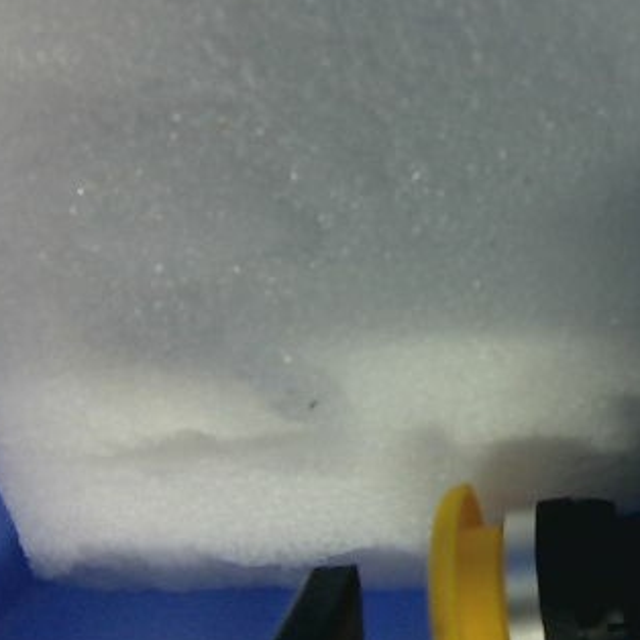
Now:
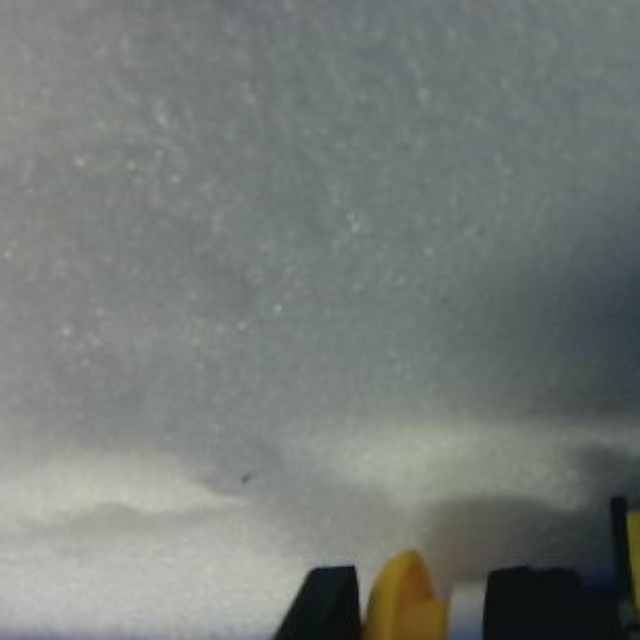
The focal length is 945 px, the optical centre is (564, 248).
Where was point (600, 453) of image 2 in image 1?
[631, 389]
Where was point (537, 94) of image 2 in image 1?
[577, 58]
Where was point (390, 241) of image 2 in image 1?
[445, 189]
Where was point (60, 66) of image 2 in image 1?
[162, 32]
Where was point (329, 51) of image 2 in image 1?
[396, 19]
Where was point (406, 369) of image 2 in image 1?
[457, 307]
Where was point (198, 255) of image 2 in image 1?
[276, 201]
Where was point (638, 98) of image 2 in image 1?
out of view
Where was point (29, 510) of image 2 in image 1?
[118, 434]
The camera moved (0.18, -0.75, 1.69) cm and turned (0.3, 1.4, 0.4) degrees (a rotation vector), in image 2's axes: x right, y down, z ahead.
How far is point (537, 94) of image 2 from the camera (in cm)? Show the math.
Match in image 1: (577, 58)
Lens distortion: small
With the camera's turn undone = (577, 58) rotated by (-0.3, -1.4, -0.4) degrees = (553, 63)
Shift in y = 63 - 94 = -31 px
Pixels from centre = 63 - 248 = -185 px
Depth = (focal length * move down - pixels from centre * move ahead) / shift = (945 * (-0.75) - (-185) * 1.69) / (-31) = (-708.75 - (-312.65)) / (-31) = -396.1 / (-31) = 12.8 cm
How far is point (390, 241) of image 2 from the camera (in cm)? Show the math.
Match in image 1: (445, 189)
Lens distortion: small
With the camera's turn undone = (445, 189) rotated by (-0.3, -1.4, -0.4) degrees = (421, 195)
Shift in y = 195 - 241 = -46 px
Pixels from centre = 195 - 248 = -53 px
Depth = (focal length * move down - pixels from centre * move ahead) / shift = (945 * (-0.75) - (-53) * 1.69) / (-46) = (-708.75 - (-89.57)) / (-46) = -619.18 / (-46) = 13.5 cm
